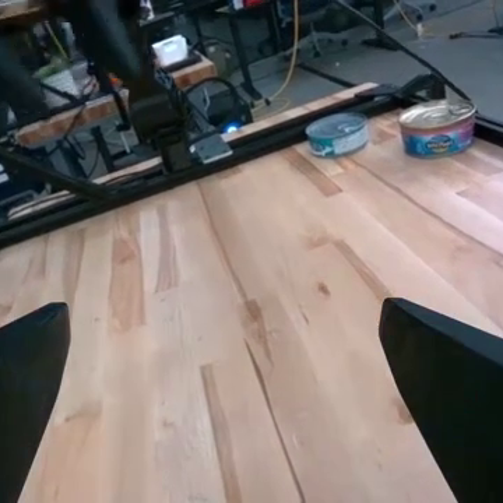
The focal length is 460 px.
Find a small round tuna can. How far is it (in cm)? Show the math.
Position in the image: (337, 132)
Opposite edges: (309, 142), (366, 127)
Size in the image = sqrt((366 - 309)^2 + (142 - 127)^2) = 59 px
Actual size: about 7.9 cm
Depth = focal length * actual size / size in the image = 460 * 7.9 / 59 = 61.6 cm
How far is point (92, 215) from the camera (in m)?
0.754
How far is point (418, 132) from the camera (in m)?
0.554
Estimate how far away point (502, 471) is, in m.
0.073
